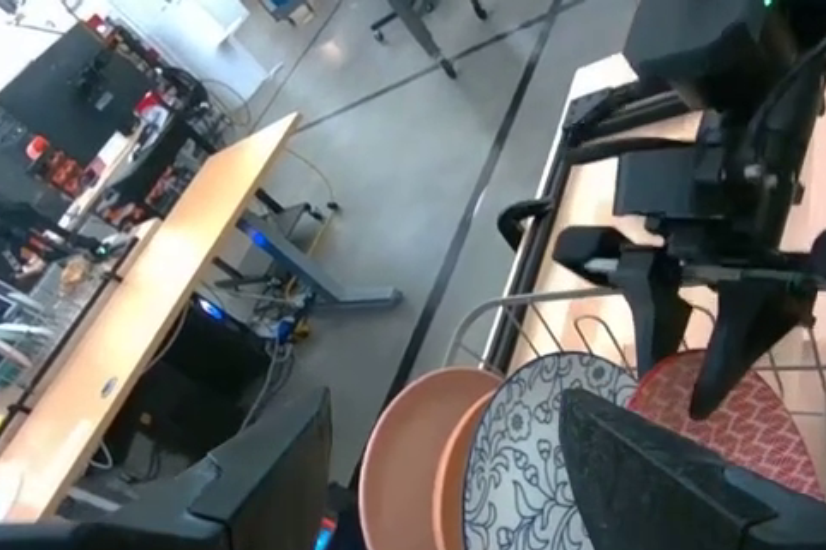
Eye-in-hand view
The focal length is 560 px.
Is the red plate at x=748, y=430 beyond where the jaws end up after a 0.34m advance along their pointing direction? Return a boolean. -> False
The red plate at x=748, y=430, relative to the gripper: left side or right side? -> right
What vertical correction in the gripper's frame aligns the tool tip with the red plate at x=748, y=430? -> Down: 0.129m
